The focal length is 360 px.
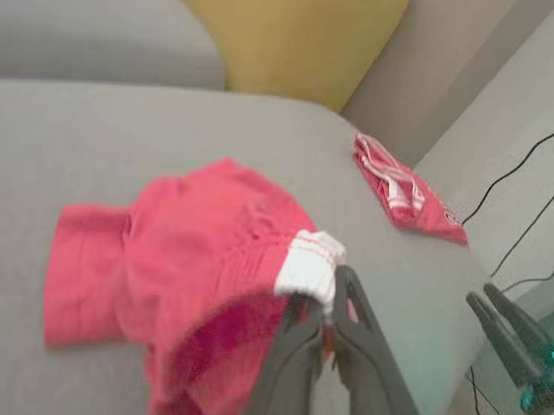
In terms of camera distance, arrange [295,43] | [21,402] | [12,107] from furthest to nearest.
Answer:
[295,43], [12,107], [21,402]

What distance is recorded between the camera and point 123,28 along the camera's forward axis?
0.611 m

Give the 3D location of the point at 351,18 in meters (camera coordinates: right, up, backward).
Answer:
(0.147, 0.368, -0.727)

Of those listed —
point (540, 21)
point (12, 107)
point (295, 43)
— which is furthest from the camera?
point (540, 21)

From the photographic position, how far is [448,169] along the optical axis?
3.323 feet

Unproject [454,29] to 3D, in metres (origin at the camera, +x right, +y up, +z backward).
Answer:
(0.378, 0.384, -0.763)

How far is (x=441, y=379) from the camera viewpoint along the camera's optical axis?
34.5cm

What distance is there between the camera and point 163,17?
0.707 meters

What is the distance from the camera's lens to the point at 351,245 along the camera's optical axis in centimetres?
40.7

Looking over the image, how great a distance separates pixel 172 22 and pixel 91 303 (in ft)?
2.075

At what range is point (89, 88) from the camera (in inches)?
16.12

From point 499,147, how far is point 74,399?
3.395 ft

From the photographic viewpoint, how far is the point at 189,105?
0.473 meters

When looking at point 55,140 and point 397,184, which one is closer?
point 55,140

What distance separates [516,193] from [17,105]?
39.86 inches

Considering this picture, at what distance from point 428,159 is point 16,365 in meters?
1.067

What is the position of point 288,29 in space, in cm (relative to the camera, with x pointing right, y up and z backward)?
(2.3, 32.7, -70.1)

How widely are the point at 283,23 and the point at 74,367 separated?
0.663m

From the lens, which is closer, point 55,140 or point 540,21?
point 55,140

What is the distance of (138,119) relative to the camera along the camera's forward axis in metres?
0.400

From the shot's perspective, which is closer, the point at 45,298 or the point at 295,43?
the point at 45,298

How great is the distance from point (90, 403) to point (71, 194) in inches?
6.18

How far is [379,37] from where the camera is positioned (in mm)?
819
